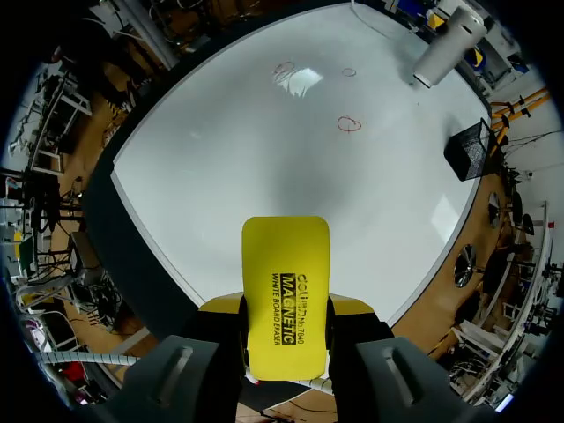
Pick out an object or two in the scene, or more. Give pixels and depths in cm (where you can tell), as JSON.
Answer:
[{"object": "probe", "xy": [448, 50]}, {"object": "whiteboard", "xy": [247, 167], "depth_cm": 24.3}, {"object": "eraser", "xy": [285, 282], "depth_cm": 9.5}, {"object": "wire basket", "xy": [467, 150]}]

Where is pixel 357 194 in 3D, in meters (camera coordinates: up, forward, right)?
(0.029, 0.239, 0.096)

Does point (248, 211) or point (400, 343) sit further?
point (248, 211)

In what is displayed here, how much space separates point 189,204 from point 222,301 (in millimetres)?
199

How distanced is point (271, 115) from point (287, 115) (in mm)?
23

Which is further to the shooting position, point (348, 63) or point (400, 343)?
point (348, 63)

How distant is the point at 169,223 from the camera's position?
243 mm

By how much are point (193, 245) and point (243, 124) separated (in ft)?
0.625

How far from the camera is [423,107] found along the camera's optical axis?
0.793ft

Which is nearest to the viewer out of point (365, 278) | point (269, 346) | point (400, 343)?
point (400, 343)

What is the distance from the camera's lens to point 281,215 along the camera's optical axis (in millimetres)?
241

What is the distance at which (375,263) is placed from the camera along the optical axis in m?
0.236

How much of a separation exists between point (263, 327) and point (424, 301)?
1.031 ft

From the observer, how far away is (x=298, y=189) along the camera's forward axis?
9.50 inches

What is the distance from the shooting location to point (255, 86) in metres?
0.248

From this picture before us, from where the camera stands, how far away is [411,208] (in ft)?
0.778

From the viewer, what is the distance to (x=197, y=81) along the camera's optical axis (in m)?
0.251

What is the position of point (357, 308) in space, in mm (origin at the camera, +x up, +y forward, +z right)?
(-49, 84, 37)
